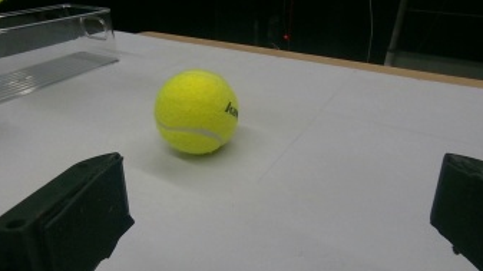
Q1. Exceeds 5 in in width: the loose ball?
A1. no

